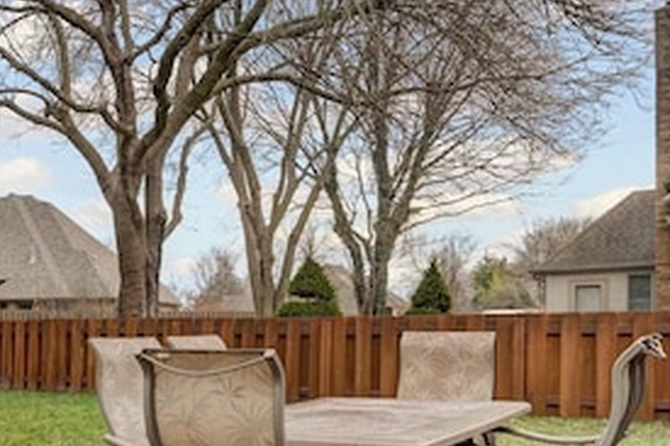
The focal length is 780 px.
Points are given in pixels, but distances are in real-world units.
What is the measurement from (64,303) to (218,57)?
1521cm

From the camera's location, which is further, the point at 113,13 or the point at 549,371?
the point at 113,13

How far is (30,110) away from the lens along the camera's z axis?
13.5m

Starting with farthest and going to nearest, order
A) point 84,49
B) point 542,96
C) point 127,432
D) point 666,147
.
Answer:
1. point 666,147
2. point 84,49
3. point 542,96
4. point 127,432

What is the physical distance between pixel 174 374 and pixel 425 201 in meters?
17.6

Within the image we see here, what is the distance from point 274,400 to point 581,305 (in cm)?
2122

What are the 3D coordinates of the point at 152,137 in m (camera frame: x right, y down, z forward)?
(-3.00, -1.40, 12.70)

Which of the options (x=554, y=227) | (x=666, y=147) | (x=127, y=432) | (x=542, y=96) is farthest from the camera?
(x=554, y=227)

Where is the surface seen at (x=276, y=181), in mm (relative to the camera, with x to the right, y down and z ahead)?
(-1606, -1060, 20940)

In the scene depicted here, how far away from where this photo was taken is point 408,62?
838cm

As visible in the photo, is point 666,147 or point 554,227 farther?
point 554,227

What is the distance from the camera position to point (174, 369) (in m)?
2.51

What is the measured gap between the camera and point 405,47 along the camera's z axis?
8873 millimetres

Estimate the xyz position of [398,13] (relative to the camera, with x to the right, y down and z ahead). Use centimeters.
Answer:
(52, -192, 787)

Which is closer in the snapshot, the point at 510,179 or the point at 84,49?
the point at 84,49

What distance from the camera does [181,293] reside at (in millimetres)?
41628

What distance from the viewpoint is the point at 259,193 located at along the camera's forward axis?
64.3 ft

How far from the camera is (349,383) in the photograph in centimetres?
975

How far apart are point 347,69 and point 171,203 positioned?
1253 cm

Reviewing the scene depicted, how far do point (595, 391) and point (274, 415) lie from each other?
7.45 metres

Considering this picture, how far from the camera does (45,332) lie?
11557 mm

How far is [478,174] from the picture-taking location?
19.2 metres

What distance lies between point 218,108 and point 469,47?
36.1 ft
